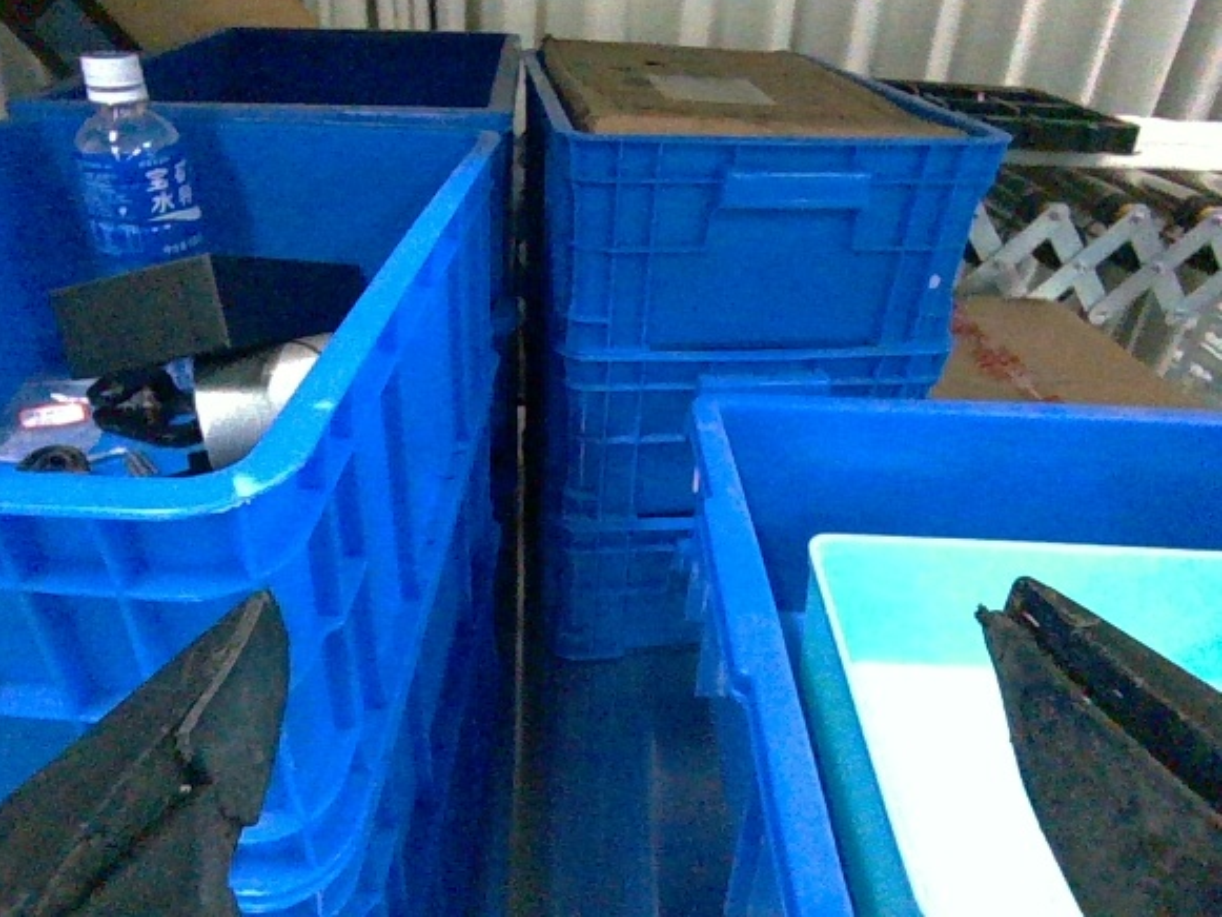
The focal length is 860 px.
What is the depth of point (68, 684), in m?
0.230
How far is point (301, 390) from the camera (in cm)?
24.7
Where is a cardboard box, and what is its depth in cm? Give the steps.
Pixel: (655, 74)
Endpoints: (556, 84), (896, 105)
Size in the image = sqrt((896 - 556)^2 + (105 - 84)^2) = 341 px
Real size: about 28.6 cm
Distance = focal length * real size / size in the image = 860 * 28.6 / 341 = 72.1 cm
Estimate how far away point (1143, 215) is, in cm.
109.7
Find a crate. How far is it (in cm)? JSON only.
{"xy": [678, 242], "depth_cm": 60.1}
